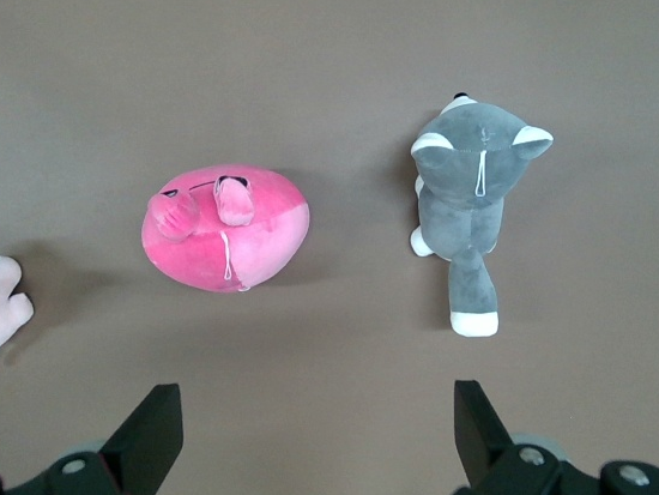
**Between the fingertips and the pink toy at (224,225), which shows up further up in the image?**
the pink toy at (224,225)

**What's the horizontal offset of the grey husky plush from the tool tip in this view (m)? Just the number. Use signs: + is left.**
-0.137

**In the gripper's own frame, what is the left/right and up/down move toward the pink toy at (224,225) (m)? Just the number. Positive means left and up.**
(0.110, 0.020)

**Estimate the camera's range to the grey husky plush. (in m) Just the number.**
0.455

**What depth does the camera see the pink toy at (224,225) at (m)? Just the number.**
0.462

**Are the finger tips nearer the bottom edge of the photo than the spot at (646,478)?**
no

